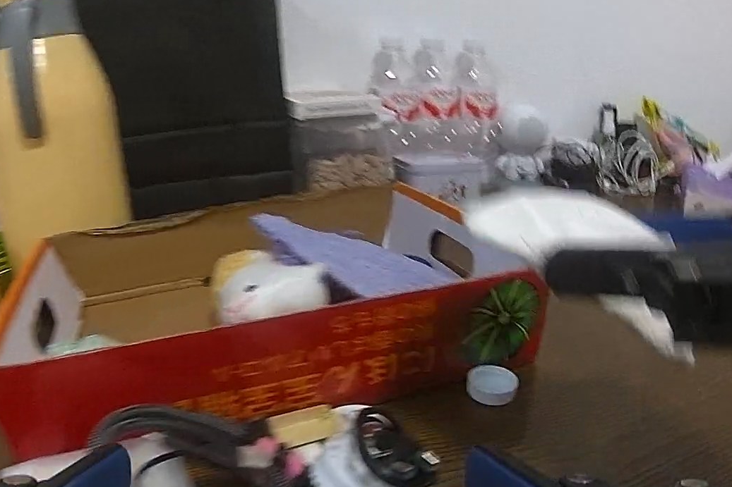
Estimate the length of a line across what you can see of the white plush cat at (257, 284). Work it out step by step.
Physical size ≈ 6.7 cm
Edges: (217, 292), (324, 273)
Size in the image = √((324 − 217)² + (292 − 273)²) = 109 px
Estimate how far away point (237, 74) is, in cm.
54.8
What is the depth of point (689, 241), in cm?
17.7
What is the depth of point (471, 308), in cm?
28.1
